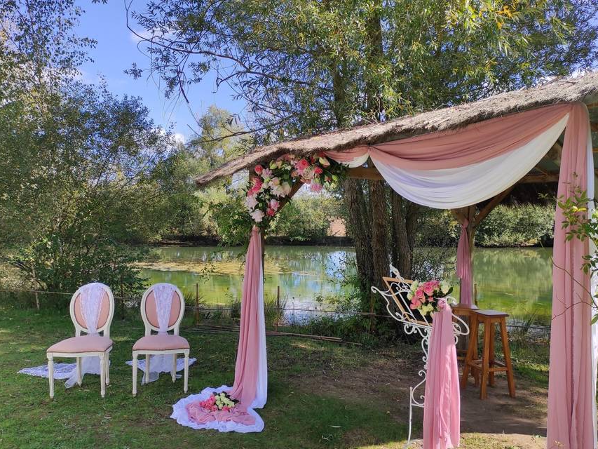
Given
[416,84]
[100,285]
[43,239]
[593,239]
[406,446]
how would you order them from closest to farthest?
[593,239] → [406,446] → [100,285] → [416,84] → [43,239]

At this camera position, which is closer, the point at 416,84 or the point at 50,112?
the point at 416,84

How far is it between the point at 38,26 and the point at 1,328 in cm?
501

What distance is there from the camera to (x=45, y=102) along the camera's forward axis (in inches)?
293

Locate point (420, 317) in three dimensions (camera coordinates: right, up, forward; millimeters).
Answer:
(1526, -1169, 5461)

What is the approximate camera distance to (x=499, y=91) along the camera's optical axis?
19.8 feet

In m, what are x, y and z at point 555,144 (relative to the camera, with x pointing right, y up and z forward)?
(1.67, 0.52, 2.82)

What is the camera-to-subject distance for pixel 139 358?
5.10 m

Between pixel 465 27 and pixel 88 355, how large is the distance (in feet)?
16.1

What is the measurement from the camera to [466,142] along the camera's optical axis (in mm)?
3009

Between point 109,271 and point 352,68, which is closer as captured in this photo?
point 352,68

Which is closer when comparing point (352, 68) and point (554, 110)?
point (554, 110)

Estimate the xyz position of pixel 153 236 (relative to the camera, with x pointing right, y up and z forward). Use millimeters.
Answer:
(-2884, -229, 8601)

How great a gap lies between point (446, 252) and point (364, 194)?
68.5 inches

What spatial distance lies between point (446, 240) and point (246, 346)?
477 cm

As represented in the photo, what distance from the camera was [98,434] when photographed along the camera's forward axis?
3.20 m

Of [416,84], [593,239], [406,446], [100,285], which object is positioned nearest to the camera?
[593,239]

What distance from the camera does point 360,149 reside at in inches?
144

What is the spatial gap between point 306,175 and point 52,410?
9.51ft

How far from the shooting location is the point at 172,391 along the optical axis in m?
4.15

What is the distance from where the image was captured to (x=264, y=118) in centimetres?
687

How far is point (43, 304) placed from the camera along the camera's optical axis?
24.7 ft

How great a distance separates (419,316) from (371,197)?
180 cm
